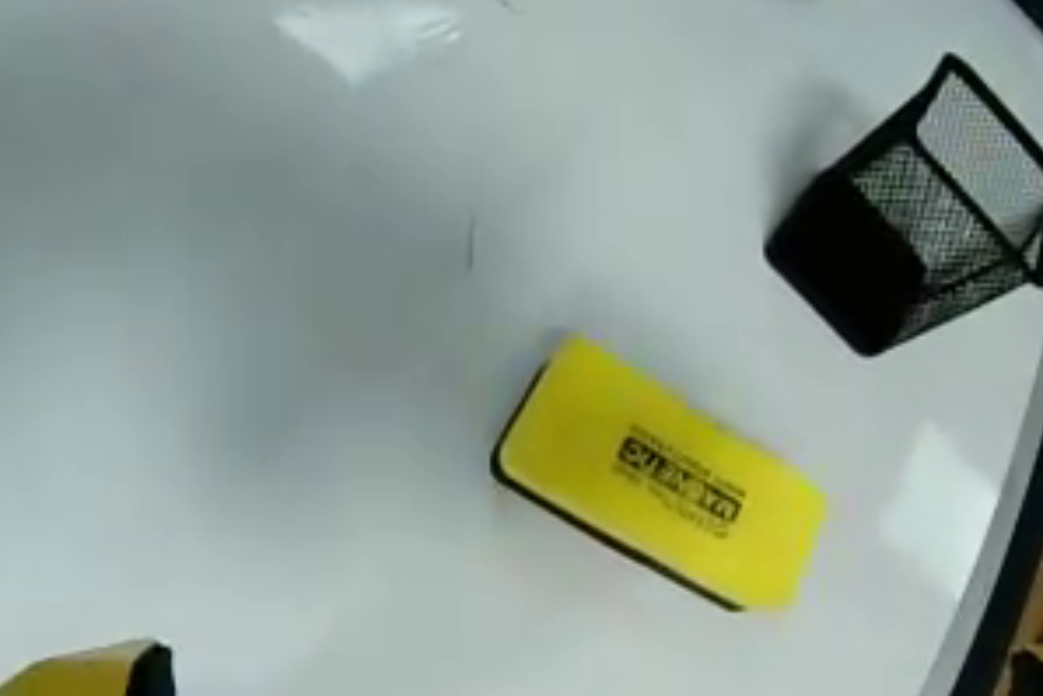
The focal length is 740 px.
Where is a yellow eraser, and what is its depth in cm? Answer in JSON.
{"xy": [610, 449], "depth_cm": 22.2}
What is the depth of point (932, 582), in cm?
28.6
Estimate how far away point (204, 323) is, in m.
0.22
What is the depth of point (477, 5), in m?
0.30
